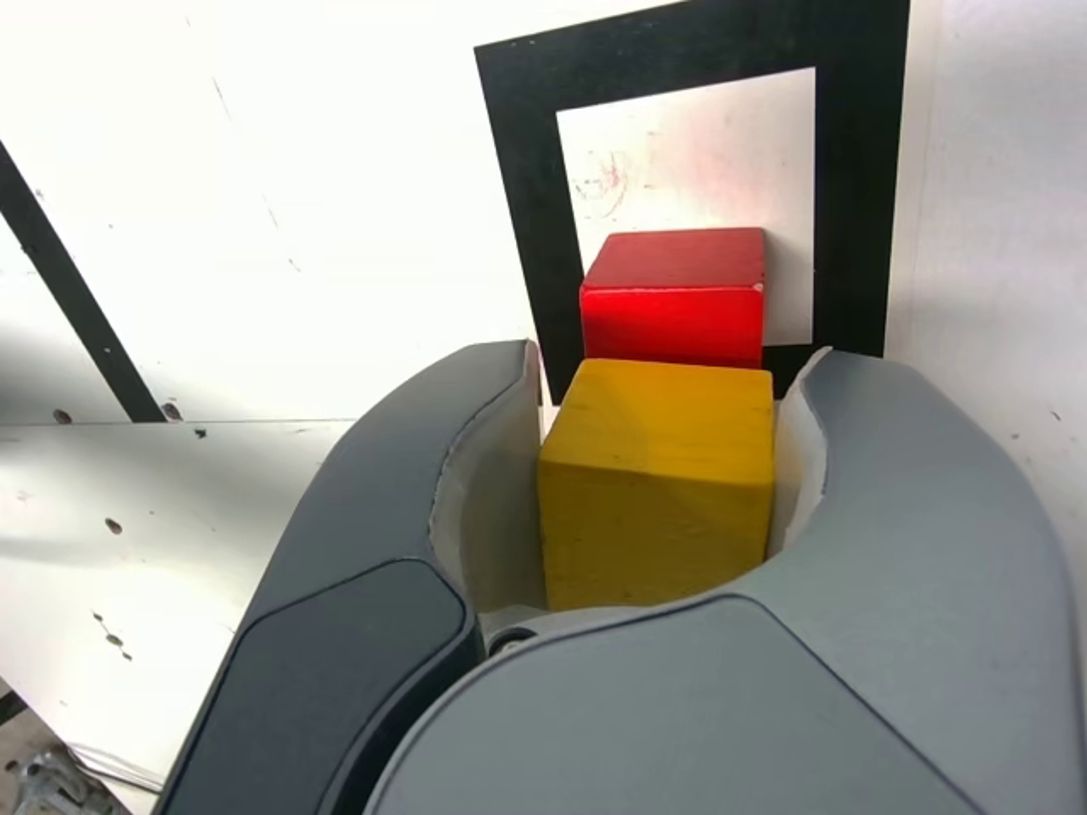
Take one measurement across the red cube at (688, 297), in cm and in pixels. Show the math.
True size ≈ 3.9 cm
Edges: (580, 297), (763, 297)
Apparent size = 763 − 580 = 183 px
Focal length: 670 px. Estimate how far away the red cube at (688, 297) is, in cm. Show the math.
Depth = focal length × true size / apparent size = 670 × 3.9 / 183 = 14.3 cm
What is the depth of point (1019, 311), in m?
0.17
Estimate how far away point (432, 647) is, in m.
0.07
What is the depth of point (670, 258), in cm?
15.7
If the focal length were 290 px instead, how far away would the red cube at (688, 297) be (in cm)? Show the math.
Depth = focal length × true size / apparent size = 290 × 3.9 / 183 = 6.2 cm
